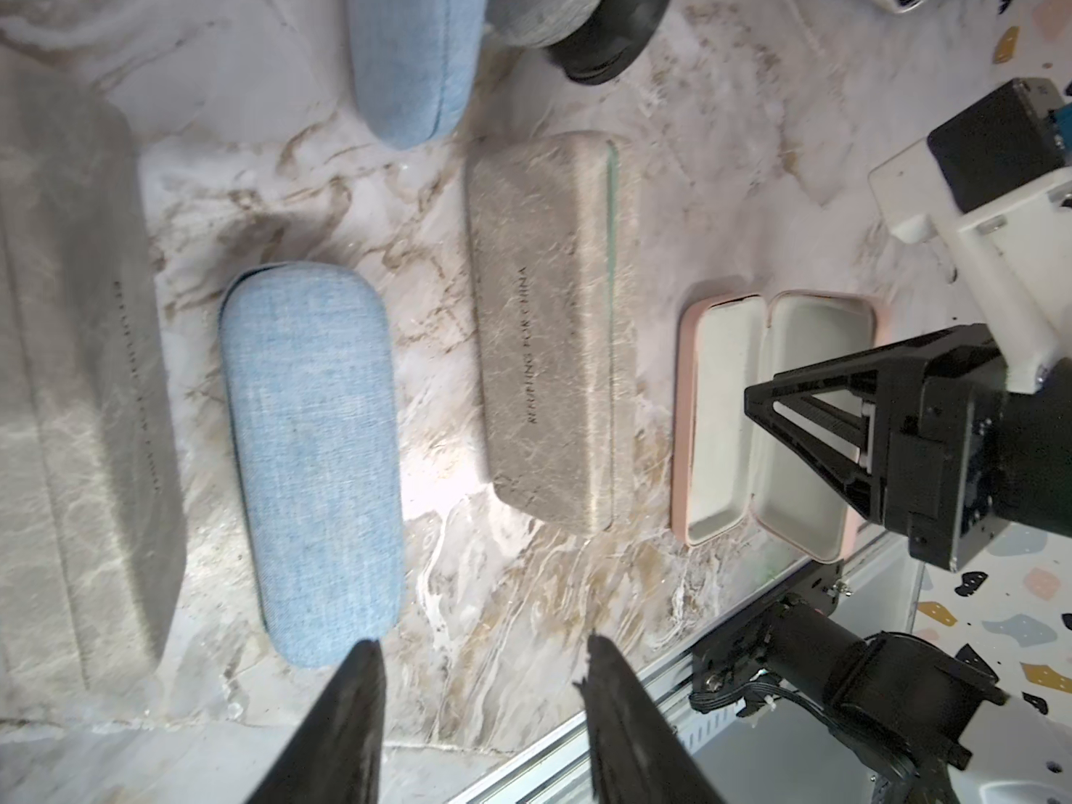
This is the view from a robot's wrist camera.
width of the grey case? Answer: Looks like 7.3 cm.
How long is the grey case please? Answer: 15.8 cm or so.
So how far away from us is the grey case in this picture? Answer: The depth is 20.6 cm.
